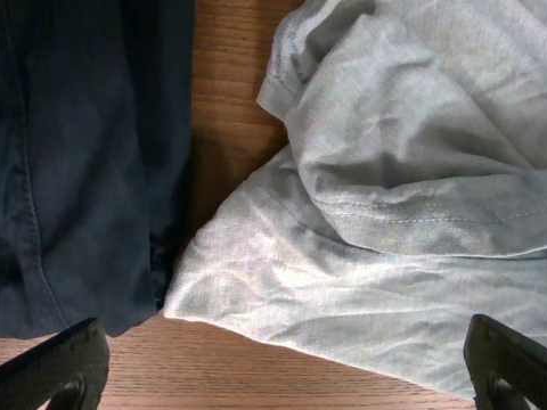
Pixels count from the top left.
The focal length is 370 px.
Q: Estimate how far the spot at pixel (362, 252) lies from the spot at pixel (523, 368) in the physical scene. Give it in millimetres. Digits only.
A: 92
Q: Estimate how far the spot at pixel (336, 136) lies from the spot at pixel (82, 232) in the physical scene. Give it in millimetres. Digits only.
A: 104
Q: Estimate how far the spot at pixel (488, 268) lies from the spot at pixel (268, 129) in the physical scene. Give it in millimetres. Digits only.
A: 125
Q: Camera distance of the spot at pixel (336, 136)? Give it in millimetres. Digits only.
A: 147
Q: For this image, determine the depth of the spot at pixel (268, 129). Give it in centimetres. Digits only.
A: 17.3
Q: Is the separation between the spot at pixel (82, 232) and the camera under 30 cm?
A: Yep
